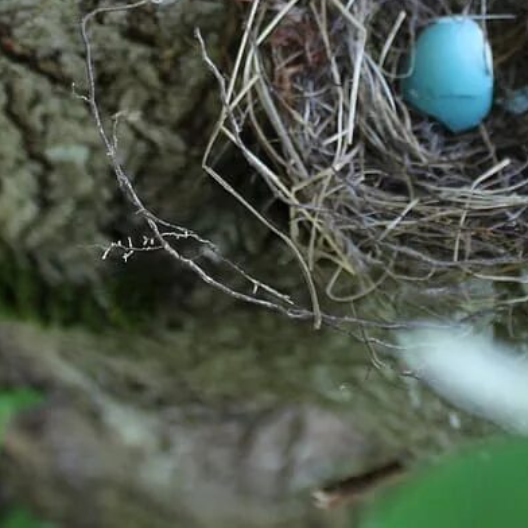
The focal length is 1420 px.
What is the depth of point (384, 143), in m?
0.325
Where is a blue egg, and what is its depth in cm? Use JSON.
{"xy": [451, 73], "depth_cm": 32.9}
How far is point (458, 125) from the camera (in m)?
0.336
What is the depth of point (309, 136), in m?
0.308
